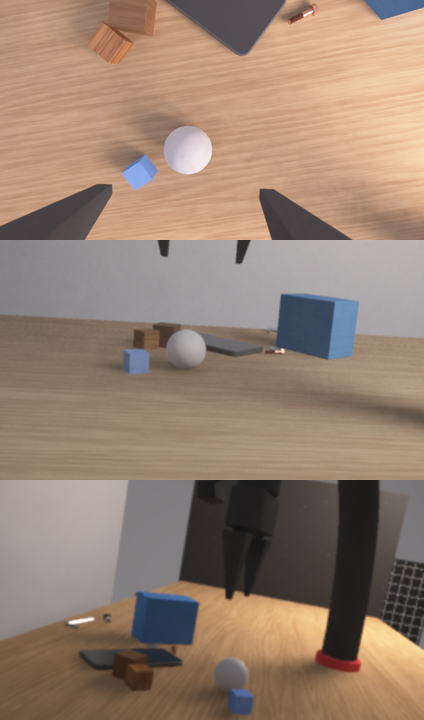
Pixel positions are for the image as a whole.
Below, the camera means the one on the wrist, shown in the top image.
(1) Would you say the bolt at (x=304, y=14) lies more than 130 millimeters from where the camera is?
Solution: Yes.
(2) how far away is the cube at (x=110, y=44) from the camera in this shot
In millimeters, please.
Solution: Around 223 millimeters.
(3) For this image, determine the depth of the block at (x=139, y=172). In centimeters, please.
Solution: Around 25.2 centimeters.
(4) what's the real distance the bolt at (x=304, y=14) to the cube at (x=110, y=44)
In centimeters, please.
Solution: Around 18.8 centimeters.
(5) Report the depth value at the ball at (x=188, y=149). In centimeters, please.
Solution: Around 22.2 centimeters.
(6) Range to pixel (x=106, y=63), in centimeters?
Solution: Around 25.3 centimeters.
